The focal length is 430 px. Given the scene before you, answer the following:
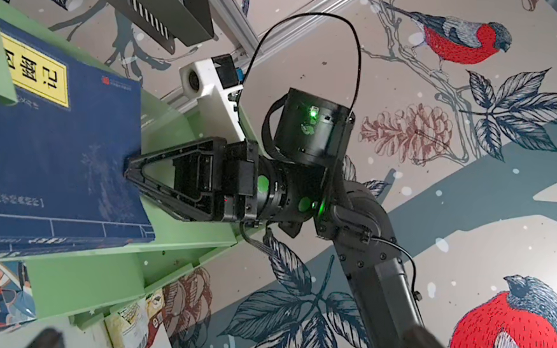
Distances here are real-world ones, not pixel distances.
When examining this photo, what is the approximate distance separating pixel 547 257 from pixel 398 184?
0.836ft

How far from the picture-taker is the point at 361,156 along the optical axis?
0.887 m

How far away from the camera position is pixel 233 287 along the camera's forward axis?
929mm

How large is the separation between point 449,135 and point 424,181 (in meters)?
0.094

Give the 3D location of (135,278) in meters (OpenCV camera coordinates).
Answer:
(-0.205, 0.134, 0.618)

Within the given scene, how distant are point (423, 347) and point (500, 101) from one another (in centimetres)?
85.1

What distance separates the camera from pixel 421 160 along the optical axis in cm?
86.2

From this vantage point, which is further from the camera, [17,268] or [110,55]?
[110,55]

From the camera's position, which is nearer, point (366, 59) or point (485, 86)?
point (485, 86)

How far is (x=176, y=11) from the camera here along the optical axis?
0.440 meters

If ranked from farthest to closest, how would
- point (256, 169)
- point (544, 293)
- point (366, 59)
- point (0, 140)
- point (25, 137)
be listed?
point (366, 59) > point (544, 293) > point (256, 169) > point (25, 137) > point (0, 140)

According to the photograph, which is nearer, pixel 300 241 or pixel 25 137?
pixel 25 137

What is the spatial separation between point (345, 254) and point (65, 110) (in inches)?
11.08

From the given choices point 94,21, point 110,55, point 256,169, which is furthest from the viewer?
point 110,55

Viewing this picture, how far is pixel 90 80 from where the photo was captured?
12.59 inches

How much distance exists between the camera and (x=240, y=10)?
76.0 centimetres

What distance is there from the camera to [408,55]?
885 millimetres

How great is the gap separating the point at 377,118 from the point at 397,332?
0.510m

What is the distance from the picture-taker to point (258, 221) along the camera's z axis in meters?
0.423

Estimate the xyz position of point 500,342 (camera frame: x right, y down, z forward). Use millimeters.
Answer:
(365, 255, 826)

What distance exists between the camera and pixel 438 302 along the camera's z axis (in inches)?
33.30

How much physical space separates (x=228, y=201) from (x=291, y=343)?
1.991 ft

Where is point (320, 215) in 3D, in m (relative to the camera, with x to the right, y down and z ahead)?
(0.038, 0.035, 0.441)
